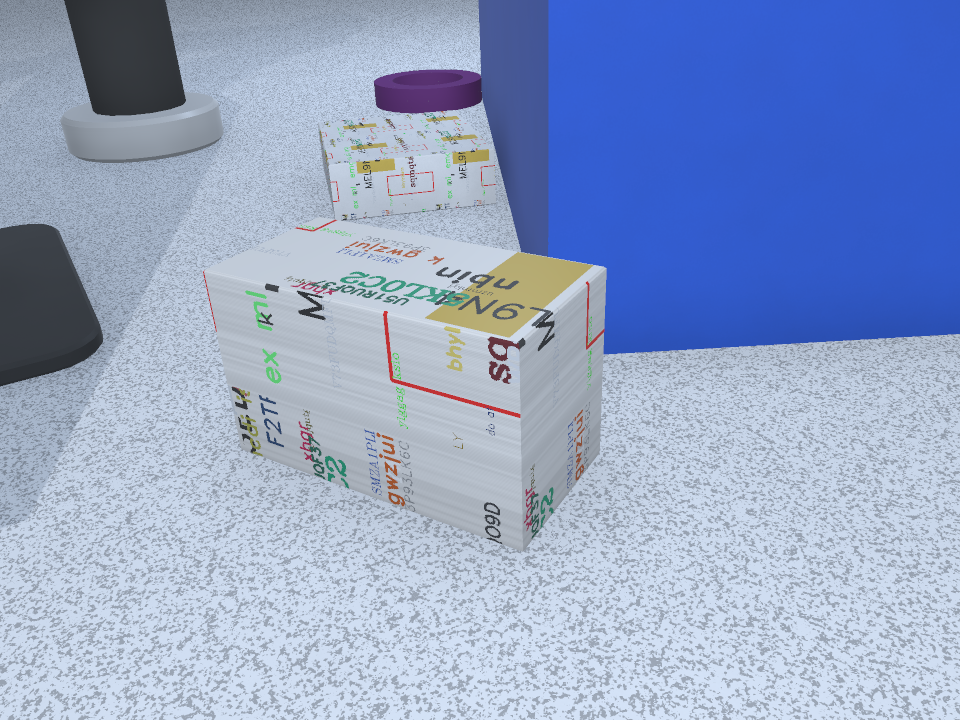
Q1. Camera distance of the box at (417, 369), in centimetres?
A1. 25.2 cm

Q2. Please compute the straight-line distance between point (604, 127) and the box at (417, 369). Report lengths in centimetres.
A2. 14.1 cm

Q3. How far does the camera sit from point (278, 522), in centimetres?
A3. 28.2 cm

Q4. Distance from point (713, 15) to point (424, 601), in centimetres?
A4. 23.7 cm

